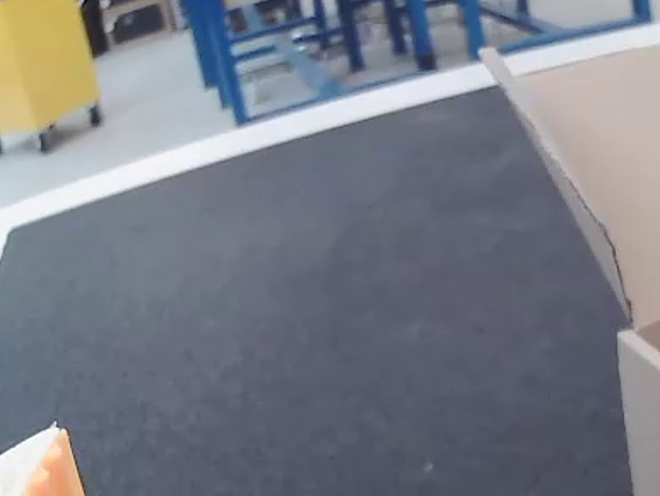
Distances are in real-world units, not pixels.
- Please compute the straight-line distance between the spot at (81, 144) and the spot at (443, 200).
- 136.5 in
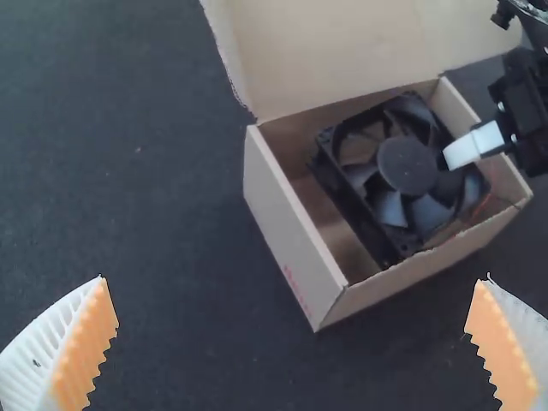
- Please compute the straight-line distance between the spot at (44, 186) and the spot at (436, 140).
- 12.8 in
